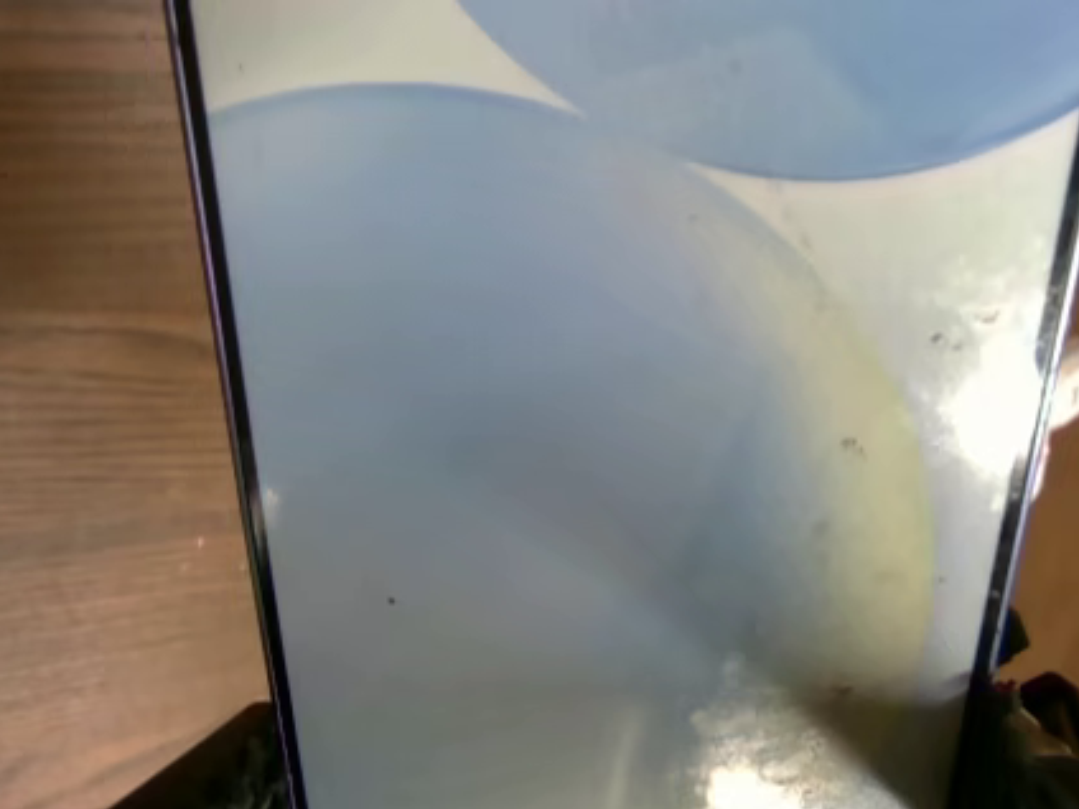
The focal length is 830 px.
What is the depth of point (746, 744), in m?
0.087
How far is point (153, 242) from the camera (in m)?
0.254
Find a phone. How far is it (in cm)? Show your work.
Pixel: (640, 250)
Edge pixels: (237, 457), (1034, 457)
Apparent span = 1034 - 237 = 797 px
Real span: about 7.3 cm
Depth = focal length * real span / apparent span = 830 * 7.3 / 797 = 7.6 cm
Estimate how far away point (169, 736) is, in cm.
32.2
